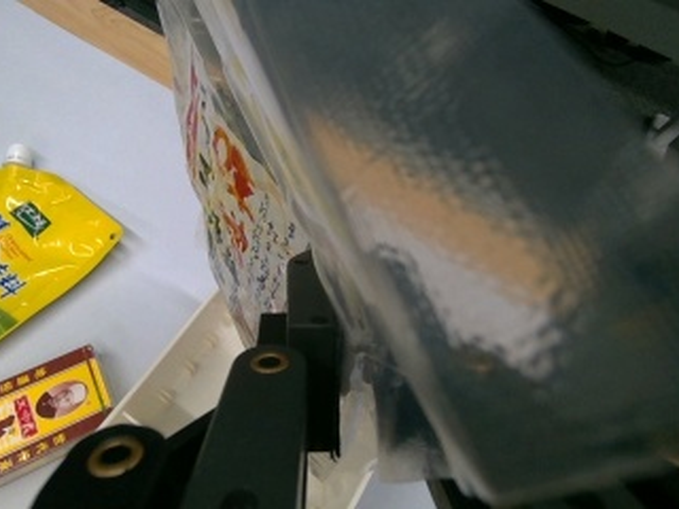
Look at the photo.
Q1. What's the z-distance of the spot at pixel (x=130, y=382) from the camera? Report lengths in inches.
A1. 12.8 inches

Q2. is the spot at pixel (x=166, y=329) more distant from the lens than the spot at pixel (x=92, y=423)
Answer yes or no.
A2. yes

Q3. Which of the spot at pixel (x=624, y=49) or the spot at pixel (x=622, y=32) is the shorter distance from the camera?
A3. the spot at pixel (x=622, y=32)

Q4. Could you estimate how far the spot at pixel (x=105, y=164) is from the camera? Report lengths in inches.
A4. 16.1 inches

